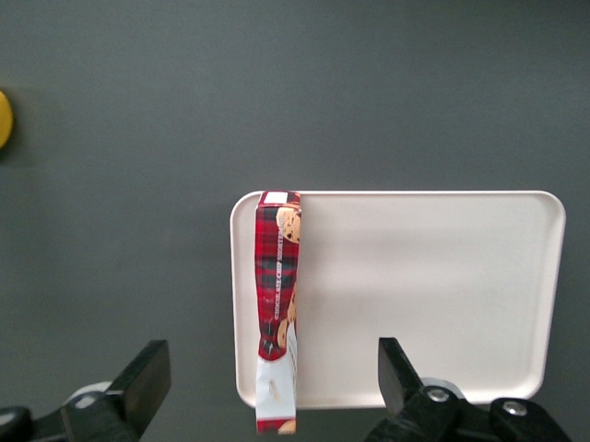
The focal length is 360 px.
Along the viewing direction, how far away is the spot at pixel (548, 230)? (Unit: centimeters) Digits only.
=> 40.5
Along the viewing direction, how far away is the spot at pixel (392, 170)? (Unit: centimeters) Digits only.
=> 38.7
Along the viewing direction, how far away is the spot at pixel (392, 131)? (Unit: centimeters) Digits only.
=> 37.9
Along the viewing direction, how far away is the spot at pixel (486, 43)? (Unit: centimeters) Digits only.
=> 36.9
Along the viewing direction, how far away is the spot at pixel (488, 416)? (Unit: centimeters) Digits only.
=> 9.9
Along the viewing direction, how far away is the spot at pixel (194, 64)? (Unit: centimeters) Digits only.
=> 36.0
